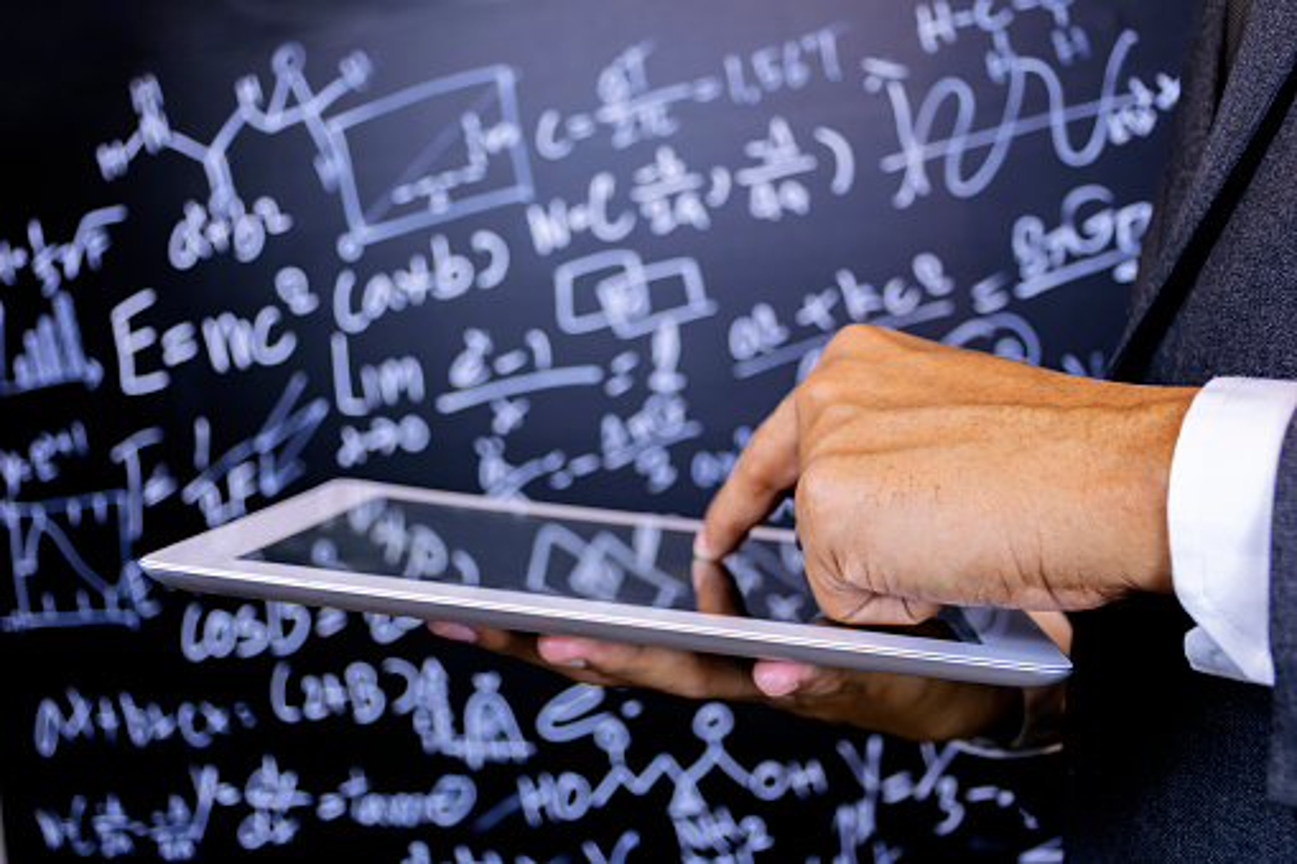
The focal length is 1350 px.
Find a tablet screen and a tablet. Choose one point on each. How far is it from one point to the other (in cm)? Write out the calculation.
Tablet screen: at (556, 559), depth ≈ 35.8 cm
Tablet: at (569, 579), depth ≈ 34.2 cm
Gap across the image ≈ 0.6 cm
Depth gap = 35.8 − 34.2 = 1.6 cm
Total distance = √(gap across the image² + depth gap²) = √(0.6² + 1.6²) = 1.7 cm
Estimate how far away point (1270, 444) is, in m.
0.225
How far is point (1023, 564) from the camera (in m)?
0.246
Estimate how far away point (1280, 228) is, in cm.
26.3
